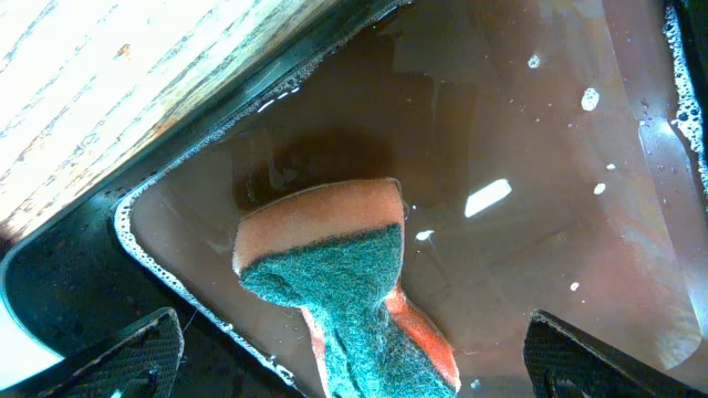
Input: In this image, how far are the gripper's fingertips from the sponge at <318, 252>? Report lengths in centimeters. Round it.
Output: 2 cm
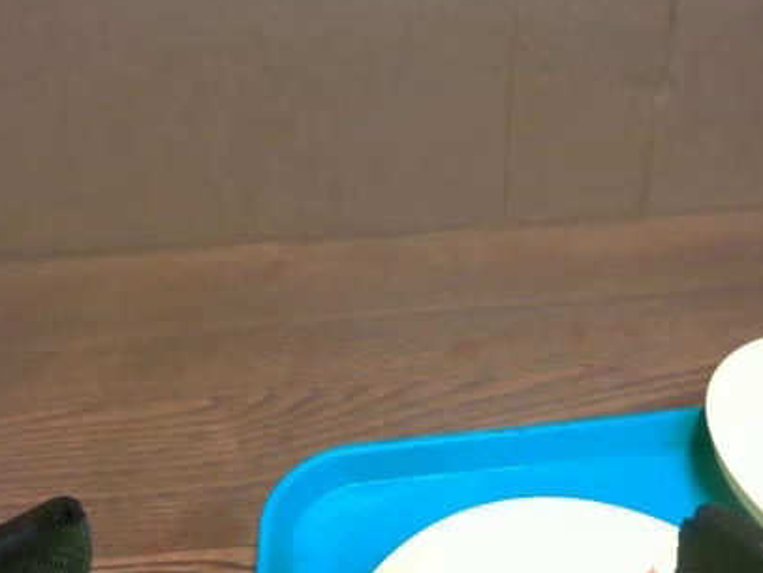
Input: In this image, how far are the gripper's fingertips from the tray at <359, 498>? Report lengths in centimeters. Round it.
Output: 23 cm
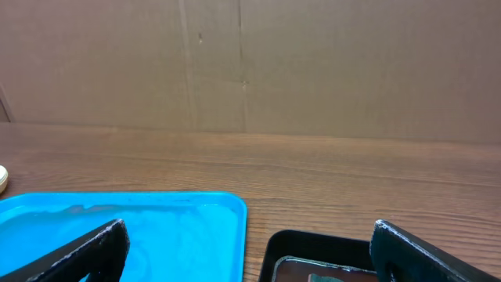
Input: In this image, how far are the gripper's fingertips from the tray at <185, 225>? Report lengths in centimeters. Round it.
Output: 28 cm
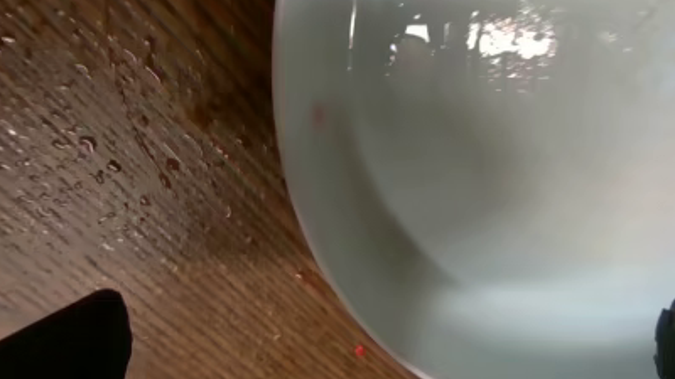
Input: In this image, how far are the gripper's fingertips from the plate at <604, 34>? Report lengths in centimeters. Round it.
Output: 8 cm
